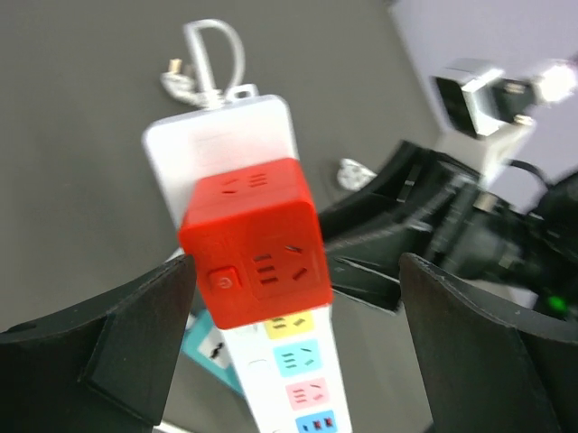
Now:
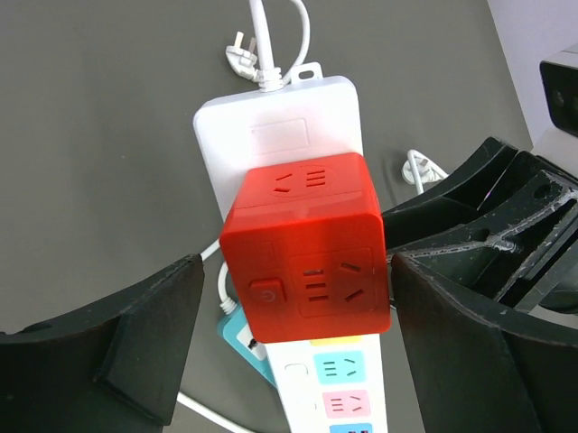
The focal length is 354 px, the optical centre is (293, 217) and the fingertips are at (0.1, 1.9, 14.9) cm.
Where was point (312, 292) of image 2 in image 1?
[263, 276]
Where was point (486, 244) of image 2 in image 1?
[405, 226]
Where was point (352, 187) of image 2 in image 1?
[288, 183]
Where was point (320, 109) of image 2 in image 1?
[257, 121]
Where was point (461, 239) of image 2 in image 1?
[386, 222]
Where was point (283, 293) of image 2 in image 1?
[238, 279]
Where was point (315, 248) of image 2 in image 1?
[262, 236]
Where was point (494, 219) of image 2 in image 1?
[409, 205]
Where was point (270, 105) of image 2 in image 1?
[213, 122]
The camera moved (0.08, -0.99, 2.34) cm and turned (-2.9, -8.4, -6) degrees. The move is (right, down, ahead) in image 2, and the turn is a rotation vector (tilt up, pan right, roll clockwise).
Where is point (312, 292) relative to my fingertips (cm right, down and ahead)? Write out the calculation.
Match in image 1: (263, 276)
Lens distortion: small
Corrected for the turn = (263, 276) rotated by (2.9, 8.4, 6) degrees = (310, 257)
Parallax in y = 257 - 292 = -35 px
Pixels from centre = 257 - 217 = 40 px
Depth = (focal length * move down - pixels from centre * move ahead) / parallax = (354 * (-0.99) - 40 * 2.34) / (-35) = (-350.46 - 93.6) / (-35) = -444.06 / (-35) = 12.7 cm
Right of the camera = (x - centre x) * depth / focal length = (312 - 293) * 12.7 / 354 = 0.7 cm
Down from the camera = (y - centre y) * depth / focal length = (292 - 217) * 12.7 / 354 = 2.7 cm
Offset = (right, down, depth) - fingertips = (0.7, 2.7, 12.7) - (0.1, 1.9, 14.9) = (0.6, 0.8, -2.2) cm
Is that point where the fingertips would close? maybe
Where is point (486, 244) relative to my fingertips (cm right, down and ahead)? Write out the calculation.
Match in image 1: (405, 226)
Lens distortion: small
Corrected for the turn = (405, 226) rotated by (2.9, 8.4, 6) degrees = (464, 223)
Parallax in x = 464 - 486 = -22 px
Pixels from centre = 464 - 293 = 171 px
Depth = (focal length * move right - pixels from centre * move ahead) / parallax = (354 * 0.08 - 171 * 2.34) / (-22) = (28.32 - 400.14) / (-22) = -371.82 / (-22) = 16.9 cm
Right of the camera = (x - centre x) * depth / focal length = (486 - 293) * 16.9 / 354 = 9.2 cm
Down from the camera = (y - centre y) * depth / focal length = (244 - 217) * 16.9 / 354 = 1.3 cm
Offset = (right, down, depth) - fingertips = (9.2, 1.3, 16.9) - (0.1, 1.9, 14.9) = (9.1, -0.6, 2.0) cm
Is that point where the fingertips would close? no
